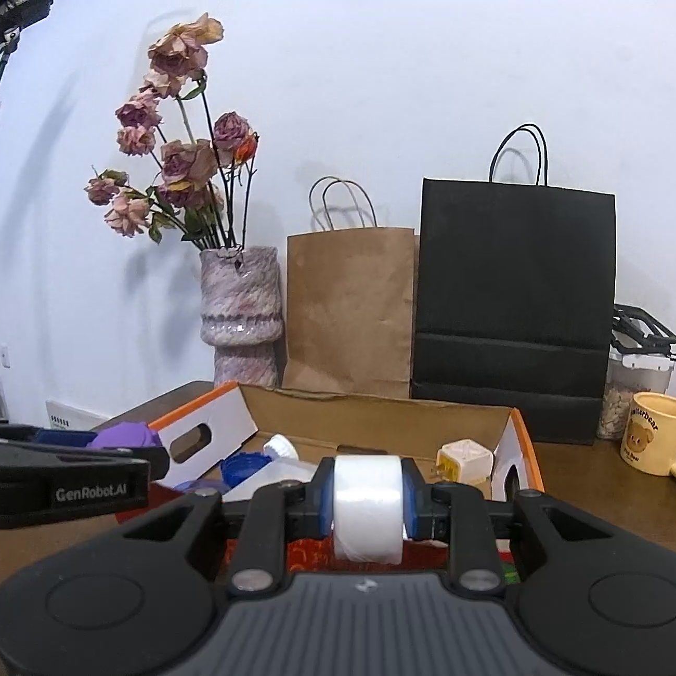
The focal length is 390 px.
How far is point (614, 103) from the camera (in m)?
0.409
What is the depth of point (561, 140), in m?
0.459
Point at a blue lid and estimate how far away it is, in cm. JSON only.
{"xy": [237, 466], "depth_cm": 36.0}
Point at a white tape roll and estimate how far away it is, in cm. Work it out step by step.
Location: (367, 517)
Endpoints: (333, 509), (402, 509)
Apparent size = 402 - 333 = 69 px
Physical size ~ 1.9 cm
Distance = focal length * physical size / apparent size = 390 * 1.9 / 69 = 10.7 cm
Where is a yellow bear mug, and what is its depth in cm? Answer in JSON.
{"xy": [662, 426], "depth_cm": 34.7}
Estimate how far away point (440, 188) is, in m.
0.442
